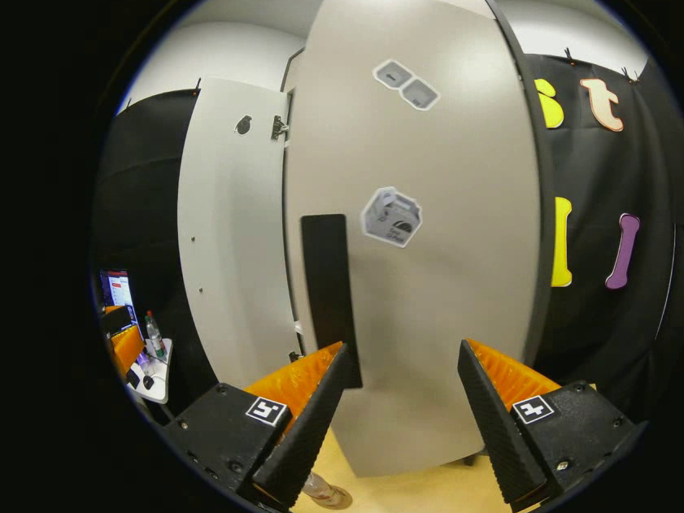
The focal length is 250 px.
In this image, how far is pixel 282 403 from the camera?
0.274 feet

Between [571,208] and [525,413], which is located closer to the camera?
[525,413]

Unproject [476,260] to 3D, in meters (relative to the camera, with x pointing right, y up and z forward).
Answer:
(0.135, -0.004, 0.225)

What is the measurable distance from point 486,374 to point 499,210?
0.633 feet

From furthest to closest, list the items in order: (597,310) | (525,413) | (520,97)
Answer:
(597,310)
(520,97)
(525,413)

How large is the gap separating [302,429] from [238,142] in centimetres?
52.7

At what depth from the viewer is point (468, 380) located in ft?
0.346

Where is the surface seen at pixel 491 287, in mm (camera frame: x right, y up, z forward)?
(158, -38, 227)

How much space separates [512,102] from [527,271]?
23.3 cm

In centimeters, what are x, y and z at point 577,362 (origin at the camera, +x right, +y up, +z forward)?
(84.6, -46.6, 48.7)

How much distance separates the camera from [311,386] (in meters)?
0.101

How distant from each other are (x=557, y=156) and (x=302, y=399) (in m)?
0.875

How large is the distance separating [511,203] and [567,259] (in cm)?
59.1

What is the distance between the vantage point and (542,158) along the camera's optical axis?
0.177m

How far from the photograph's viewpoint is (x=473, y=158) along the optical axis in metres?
0.204

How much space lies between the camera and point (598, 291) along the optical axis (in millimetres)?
445

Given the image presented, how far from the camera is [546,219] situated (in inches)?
7.57

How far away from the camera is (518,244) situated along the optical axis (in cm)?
21.0

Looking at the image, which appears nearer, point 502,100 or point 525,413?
point 525,413

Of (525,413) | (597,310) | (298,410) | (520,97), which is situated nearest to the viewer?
(525,413)

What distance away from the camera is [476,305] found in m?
0.234

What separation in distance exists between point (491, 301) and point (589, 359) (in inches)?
34.24

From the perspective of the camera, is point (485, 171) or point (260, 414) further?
point (485, 171)
